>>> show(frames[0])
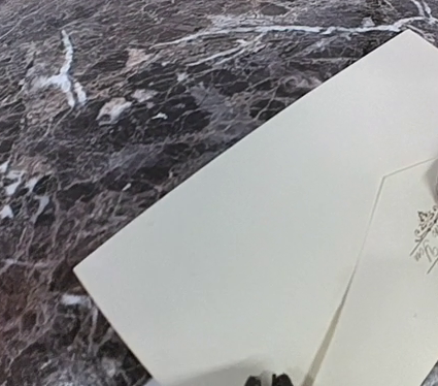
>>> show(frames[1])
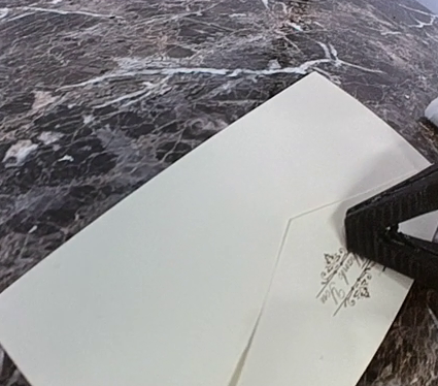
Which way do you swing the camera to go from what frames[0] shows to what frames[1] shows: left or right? Right.
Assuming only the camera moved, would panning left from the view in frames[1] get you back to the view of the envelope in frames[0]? Yes.
